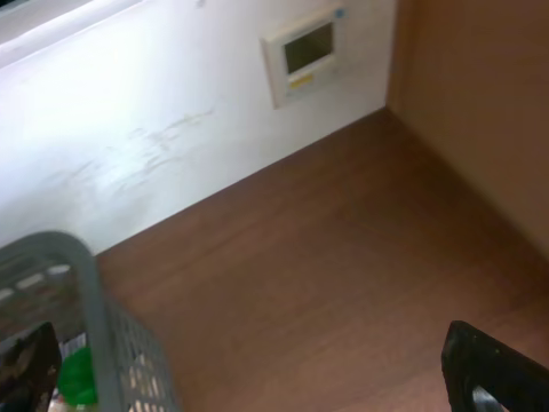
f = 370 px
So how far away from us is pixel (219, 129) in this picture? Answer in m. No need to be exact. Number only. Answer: 0.58
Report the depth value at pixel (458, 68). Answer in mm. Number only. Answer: 542
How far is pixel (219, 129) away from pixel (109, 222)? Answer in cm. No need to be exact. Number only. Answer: 25
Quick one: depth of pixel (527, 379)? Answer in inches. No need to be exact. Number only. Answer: 3
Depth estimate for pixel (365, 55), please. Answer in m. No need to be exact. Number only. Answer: 0.61
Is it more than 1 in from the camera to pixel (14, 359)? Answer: Yep.
